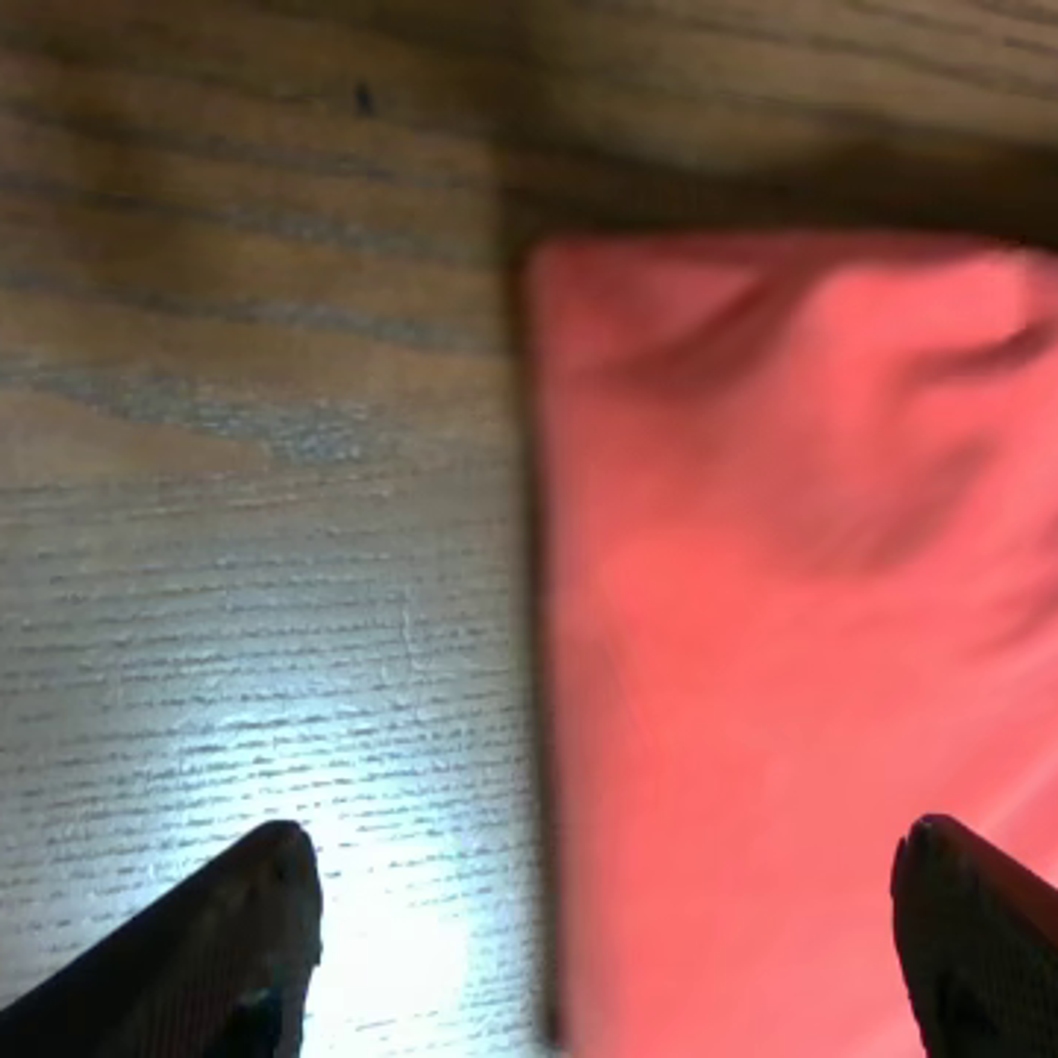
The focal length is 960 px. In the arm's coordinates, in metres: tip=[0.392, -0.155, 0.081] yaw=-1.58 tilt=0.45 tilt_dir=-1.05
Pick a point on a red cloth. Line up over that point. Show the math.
Red cloth: pixel (1044, 530)
Going straight down, the gripper lands at: (415, 608)
Gap right in the picture: about 0.145 m
Gap up in the picture: about 0.005 m
Picture right, in the arm's axes = (cos(yaw), sin(yaw)) = (cos(-1.58), sin(-1.58)) = (-0.009, -1.000)
Picture up, in the arm's axes = (-sin(yaw), cos(yaw)) = (1.000, -0.009)
Move = gap right * picture right + gap up * picture up = 0.145 * (-0.009, -1.000) + 0.005 * (1.000, -0.009) = (0.004, -0.145) m
Goal = tip + move = (0.392, -0.155) + (0.004, -0.145) = (0.396, -0.300) m
Distance to move = sqrt(0.004^2 + (-0.145)^2) = 0.145 m
Lined up before the move (within 0.02 m)? 0.145 >= 0.02, so no
